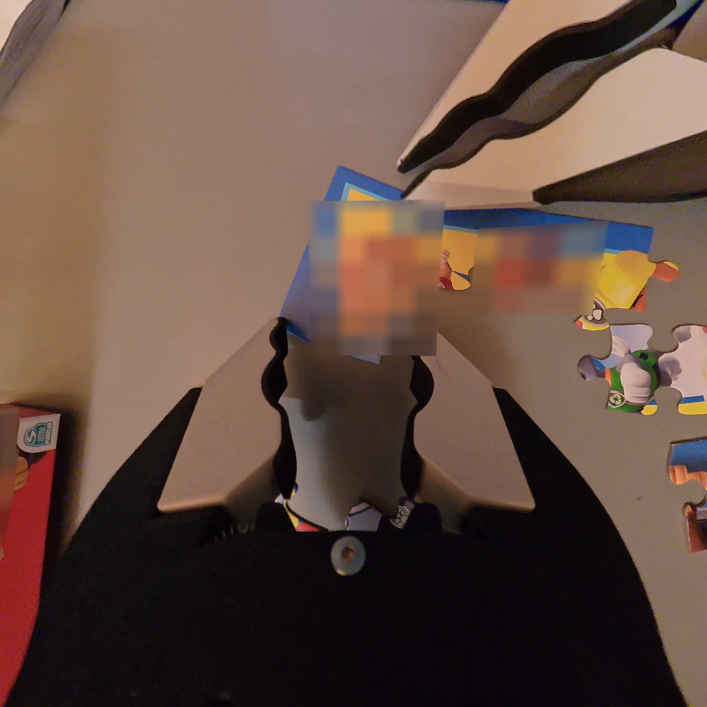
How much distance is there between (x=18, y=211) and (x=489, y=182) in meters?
0.225

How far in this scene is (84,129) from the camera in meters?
0.152

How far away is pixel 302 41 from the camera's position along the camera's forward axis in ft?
0.503

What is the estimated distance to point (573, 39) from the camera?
0.300ft

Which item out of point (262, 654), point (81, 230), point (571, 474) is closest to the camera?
point (262, 654)

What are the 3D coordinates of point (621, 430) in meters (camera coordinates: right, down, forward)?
(0.140, 0.040, 0.155)

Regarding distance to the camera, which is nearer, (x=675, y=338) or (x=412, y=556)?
(x=412, y=556)

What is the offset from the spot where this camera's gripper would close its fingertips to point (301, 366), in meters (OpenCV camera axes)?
(-0.027, 0.021, 0.001)

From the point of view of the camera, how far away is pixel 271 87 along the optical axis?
0.153 meters

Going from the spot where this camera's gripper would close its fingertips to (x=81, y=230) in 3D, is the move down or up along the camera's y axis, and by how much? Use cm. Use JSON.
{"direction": "up", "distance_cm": 4.8}

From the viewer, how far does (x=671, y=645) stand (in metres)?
0.155

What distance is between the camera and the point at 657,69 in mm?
76

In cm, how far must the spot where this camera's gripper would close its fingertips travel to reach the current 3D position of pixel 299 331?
2.8

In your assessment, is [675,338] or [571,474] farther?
[675,338]

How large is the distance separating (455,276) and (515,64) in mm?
79

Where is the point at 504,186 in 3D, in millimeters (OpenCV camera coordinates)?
(54, -60, 107)

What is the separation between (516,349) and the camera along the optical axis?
15.5 cm

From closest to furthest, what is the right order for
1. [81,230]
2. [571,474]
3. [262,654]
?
[262,654], [571,474], [81,230]

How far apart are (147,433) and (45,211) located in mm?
124

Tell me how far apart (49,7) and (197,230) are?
5.05 inches

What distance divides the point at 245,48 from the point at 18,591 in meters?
0.278

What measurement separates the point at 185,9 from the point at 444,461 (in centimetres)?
24.4

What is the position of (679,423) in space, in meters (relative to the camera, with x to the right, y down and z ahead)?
(0.171, 0.037, 0.156)

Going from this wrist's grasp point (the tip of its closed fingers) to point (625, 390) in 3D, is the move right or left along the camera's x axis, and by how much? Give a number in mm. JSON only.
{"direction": "right", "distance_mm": 143}

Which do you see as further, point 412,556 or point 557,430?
point 557,430

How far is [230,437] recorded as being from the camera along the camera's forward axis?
76mm

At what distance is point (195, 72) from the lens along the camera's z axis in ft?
0.500
